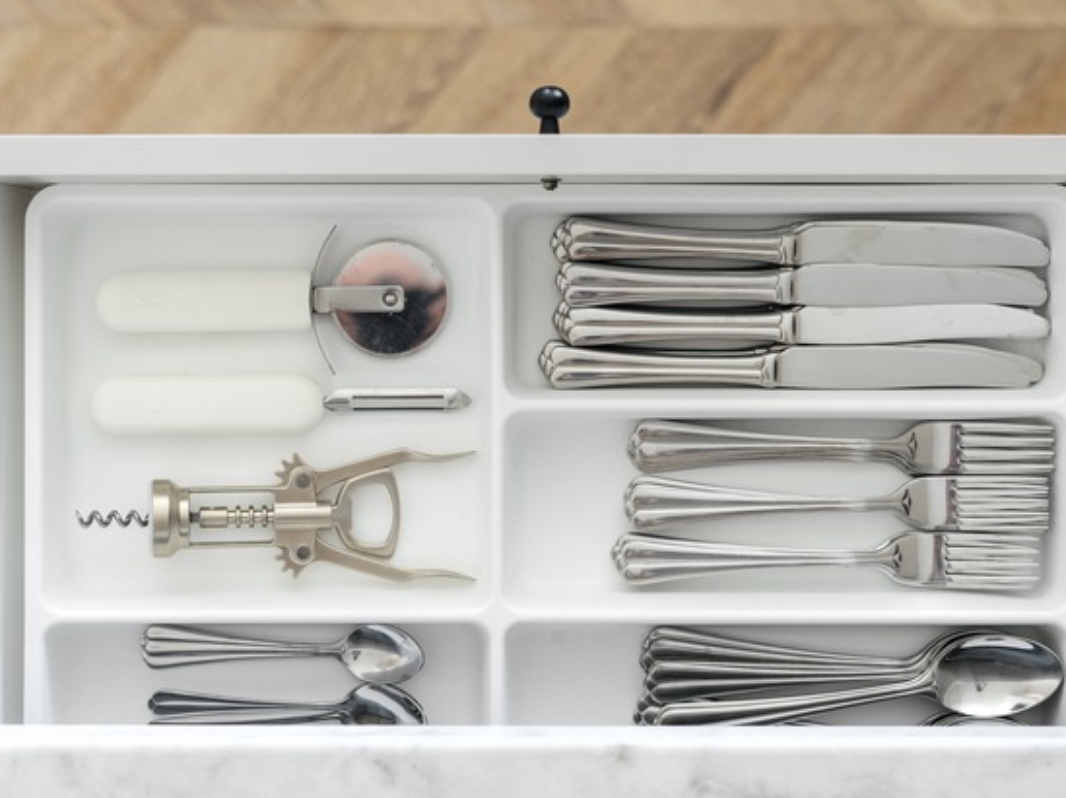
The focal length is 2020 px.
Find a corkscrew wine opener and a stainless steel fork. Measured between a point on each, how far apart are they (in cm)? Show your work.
Corkscrew wine opener: at (286, 515), depth ≈ 94.0 cm
Stainless steel fork: at (890, 556), depth ≈ 94.8 cm
Offset across the image ≈ 28.2 cm
Depth offset = 94.8 − 94.0 = 0.8 cm
Straight-line distance = √(offset across the image² + depth offset²) = √(28.2² + 0.8²) = 28.2 cm
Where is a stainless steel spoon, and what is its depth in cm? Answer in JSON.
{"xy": [946, 680], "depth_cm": 94.6}
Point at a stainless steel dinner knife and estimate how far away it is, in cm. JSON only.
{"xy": [797, 367], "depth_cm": 93.6}
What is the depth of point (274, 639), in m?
0.96
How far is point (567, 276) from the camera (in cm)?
94.8
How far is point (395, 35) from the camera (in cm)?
122.0
